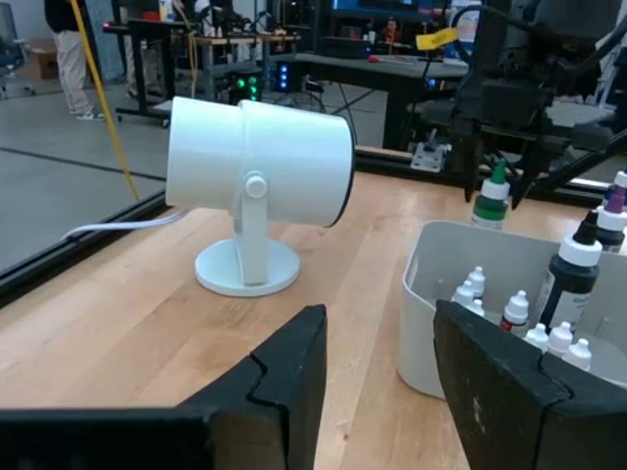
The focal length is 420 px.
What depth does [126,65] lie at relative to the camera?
13.026 feet

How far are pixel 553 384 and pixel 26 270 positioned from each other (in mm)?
418

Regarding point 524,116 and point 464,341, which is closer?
point 464,341

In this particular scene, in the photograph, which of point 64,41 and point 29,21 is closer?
point 64,41

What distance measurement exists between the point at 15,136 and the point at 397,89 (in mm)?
3405

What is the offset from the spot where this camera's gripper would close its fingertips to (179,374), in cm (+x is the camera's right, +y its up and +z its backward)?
(-10.7, -7.5, -18.3)

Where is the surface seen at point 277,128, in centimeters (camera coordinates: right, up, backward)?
(-2.9, 8.6, -34.6)

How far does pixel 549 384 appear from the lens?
0.061 meters

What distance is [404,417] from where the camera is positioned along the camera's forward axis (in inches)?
10.48

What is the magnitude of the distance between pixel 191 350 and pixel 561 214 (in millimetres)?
572

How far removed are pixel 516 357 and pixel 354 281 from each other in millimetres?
344

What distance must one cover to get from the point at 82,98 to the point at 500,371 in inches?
171.27

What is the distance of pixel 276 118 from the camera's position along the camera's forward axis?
0.351 m

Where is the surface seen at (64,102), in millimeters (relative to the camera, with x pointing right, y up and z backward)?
(-2468, 1319, -4335)

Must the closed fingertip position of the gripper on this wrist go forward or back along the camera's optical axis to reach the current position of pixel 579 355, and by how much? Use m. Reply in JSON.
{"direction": "forward", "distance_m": 0.149}

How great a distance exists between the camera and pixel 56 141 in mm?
3332

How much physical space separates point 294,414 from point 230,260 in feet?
1.172

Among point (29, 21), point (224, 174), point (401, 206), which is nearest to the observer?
point (224, 174)

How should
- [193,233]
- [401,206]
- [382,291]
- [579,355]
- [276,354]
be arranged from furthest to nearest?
1. [401,206]
2. [193,233]
3. [382,291]
4. [579,355]
5. [276,354]

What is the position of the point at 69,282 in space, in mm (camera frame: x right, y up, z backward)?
(-215, -42, -384)

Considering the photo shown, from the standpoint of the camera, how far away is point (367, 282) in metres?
0.412

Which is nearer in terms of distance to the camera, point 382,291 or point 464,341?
point 464,341

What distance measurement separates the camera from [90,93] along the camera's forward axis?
390.2 centimetres

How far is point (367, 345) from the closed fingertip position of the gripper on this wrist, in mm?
232

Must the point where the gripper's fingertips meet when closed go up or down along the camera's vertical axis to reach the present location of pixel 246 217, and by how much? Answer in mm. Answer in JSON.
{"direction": "up", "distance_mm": 35}

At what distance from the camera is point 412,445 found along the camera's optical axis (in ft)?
0.811

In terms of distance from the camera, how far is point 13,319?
334mm
